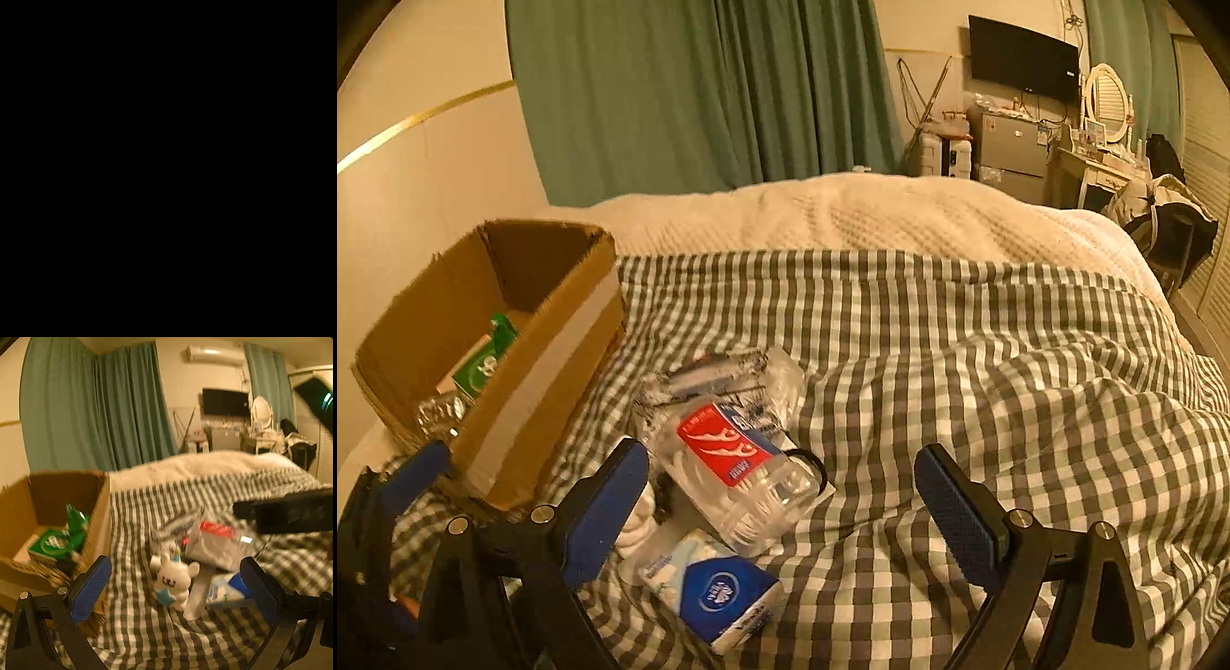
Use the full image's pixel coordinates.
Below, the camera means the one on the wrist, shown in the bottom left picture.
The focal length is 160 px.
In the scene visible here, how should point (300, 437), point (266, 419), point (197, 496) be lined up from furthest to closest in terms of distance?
point (266, 419)
point (300, 437)
point (197, 496)

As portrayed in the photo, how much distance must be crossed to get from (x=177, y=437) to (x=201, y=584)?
2258 mm

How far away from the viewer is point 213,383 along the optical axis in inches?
69.53

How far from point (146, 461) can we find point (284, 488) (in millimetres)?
2198

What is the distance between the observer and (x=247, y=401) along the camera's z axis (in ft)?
5.944

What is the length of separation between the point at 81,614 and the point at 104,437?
2436 mm

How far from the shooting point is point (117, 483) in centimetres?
48.8

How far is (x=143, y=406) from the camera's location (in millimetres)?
1991

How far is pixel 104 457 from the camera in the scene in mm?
1932

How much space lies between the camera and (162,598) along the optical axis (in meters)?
0.170

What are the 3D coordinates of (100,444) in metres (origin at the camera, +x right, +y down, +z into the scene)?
(-0.851, -0.767, 1.794)

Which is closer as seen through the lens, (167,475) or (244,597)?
(244,597)

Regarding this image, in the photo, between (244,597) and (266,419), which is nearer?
(244,597)

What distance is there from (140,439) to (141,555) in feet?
7.307

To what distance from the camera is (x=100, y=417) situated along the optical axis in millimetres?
1912

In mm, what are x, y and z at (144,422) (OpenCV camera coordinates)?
(-339, -1193, 2104)

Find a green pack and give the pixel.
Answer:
[56,544]

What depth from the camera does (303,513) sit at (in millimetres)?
66
